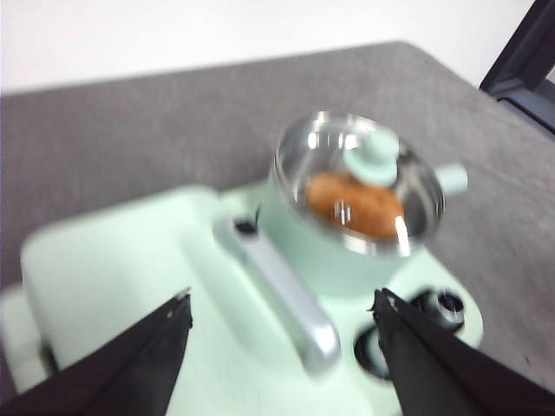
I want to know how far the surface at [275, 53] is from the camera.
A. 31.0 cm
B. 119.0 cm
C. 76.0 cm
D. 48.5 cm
C.
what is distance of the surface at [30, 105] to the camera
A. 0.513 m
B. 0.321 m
A.
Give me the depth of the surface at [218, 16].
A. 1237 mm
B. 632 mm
B.
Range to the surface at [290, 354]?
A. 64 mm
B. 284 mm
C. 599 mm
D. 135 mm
B.
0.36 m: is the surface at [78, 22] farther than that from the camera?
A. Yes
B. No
A.
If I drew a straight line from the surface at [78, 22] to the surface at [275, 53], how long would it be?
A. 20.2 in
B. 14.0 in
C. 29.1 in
B.
